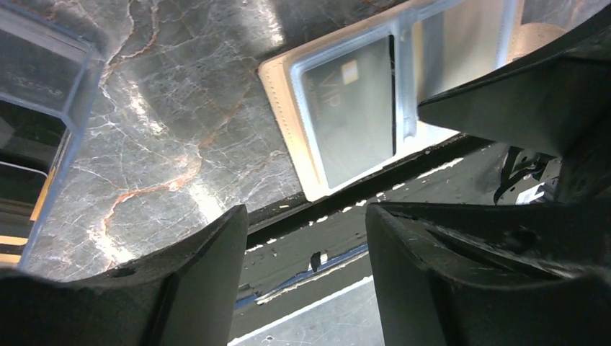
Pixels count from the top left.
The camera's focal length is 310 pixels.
Prompt: So if I just push forward from here, do I pass within 0.8 centimetres of the card holder at (288, 116)? (Y/N)
Response: N

Prompt: Camera distance of the card holder at (288, 116)?
Response: 17.1 centimetres

